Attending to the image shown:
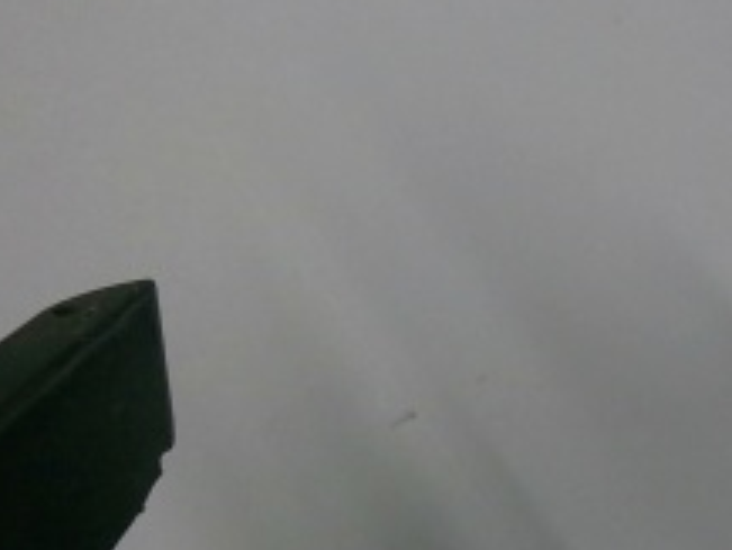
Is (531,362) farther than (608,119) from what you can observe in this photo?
No

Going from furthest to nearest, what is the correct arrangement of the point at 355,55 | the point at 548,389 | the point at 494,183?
the point at 355,55 > the point at 494,183 > the point at 548,389

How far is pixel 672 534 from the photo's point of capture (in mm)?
144

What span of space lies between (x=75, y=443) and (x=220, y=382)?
0.09 m

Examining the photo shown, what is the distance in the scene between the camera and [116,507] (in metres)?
0.08

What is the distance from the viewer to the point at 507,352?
16.4 cm

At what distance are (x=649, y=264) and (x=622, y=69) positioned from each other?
0.205ft

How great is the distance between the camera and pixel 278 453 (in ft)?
0.52

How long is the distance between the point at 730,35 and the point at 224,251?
15.6cm

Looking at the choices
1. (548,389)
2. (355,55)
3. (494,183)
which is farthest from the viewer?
(355,55)

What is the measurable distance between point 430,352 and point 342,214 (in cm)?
4.2

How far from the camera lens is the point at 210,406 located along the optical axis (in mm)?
163

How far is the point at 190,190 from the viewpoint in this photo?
0.617 ft

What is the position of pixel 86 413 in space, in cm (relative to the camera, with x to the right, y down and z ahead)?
(-2.7, 1.3, 7.5)

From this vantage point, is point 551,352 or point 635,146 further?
point 635,146

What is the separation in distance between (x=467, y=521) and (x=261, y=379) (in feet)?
0.18

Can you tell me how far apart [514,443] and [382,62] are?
0.362 ft

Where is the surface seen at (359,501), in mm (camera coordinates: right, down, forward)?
(-1, 46, 152)

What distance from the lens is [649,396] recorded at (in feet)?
0.51

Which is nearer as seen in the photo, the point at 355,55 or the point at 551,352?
the point at 551,352

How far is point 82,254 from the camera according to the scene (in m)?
0.18

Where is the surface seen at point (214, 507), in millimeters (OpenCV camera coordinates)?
(-30, 47, 153)

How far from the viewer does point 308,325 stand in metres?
0.17
